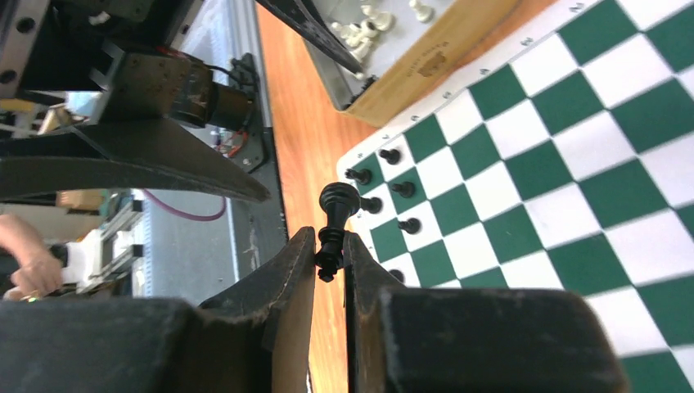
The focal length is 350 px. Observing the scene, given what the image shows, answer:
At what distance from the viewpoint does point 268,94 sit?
0.528 metres

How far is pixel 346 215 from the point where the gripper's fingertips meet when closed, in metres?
0.014

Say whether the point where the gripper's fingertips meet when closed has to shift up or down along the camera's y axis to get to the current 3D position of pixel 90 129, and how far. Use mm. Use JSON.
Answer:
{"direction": "up", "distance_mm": 47}

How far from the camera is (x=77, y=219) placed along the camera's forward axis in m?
3.451

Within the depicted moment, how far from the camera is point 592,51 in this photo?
24.7cm

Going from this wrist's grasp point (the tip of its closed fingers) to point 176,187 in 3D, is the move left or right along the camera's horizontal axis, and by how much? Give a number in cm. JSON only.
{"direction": "left", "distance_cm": 7.8}

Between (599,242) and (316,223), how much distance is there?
28.0 cm

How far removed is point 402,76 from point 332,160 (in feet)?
0.458

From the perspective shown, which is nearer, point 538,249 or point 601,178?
point 601,178

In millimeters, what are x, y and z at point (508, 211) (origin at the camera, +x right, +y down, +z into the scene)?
(129, 13, 274)

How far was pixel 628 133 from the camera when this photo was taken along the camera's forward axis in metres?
0.228

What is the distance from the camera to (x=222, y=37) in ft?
2.128

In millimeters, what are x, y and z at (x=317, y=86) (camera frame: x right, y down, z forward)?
(-33, -139, 453)

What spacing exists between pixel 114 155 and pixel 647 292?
303 millimetres

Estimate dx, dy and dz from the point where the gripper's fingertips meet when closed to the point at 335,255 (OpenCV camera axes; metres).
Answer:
(0.003, 0.006, -0.009)

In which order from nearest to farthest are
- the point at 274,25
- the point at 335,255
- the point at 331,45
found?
the point at 335,255 → the point at 331,45 → the point at 274,25

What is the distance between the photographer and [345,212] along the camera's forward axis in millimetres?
157

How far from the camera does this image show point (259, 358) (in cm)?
5.6

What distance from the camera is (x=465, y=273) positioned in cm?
29.2

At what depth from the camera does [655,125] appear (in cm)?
21.9

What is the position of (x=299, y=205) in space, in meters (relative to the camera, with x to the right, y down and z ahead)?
(-0.057, 0.015, 0.451)

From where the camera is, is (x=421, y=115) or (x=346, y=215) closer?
(x=346, y=215)

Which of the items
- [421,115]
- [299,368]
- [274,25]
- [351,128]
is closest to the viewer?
[299,368]

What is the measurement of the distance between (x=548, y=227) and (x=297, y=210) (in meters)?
0.287

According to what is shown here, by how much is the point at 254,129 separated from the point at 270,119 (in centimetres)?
3.0

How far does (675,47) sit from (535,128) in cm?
8.8

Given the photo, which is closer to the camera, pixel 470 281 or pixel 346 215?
pixel 346 215
